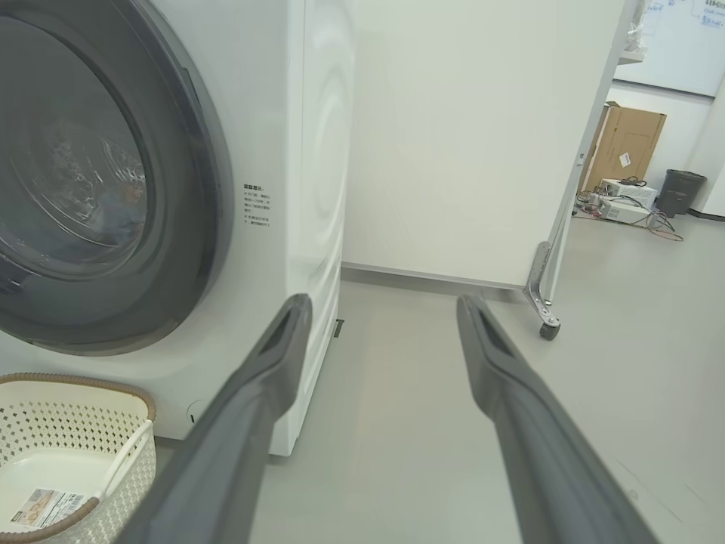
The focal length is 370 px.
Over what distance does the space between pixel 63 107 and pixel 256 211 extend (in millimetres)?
271

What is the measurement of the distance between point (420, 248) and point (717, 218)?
3.240 meters

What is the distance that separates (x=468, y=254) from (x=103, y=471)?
0.987 meters

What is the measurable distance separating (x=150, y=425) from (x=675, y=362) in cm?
124.8

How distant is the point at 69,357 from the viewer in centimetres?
52.3

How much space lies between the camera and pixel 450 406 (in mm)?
751

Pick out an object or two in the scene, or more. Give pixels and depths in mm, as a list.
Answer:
- cardboard box (623,147): 2960 mm

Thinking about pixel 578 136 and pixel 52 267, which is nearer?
pixel 52 267

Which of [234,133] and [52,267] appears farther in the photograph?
[52,267]

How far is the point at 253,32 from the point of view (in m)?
0.344

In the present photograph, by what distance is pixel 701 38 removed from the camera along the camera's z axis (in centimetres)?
276.5

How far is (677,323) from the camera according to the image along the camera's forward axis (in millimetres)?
1164

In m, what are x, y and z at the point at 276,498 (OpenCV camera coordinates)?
(-0.135, 0.351, 0.542)

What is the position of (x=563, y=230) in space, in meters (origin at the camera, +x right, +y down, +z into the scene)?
(0.577, -0.118, 1.052)

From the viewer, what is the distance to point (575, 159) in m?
0.974

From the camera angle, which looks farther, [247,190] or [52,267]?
[52,267]

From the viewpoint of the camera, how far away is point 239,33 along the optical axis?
0.346m

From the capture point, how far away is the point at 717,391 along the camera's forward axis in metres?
0.849
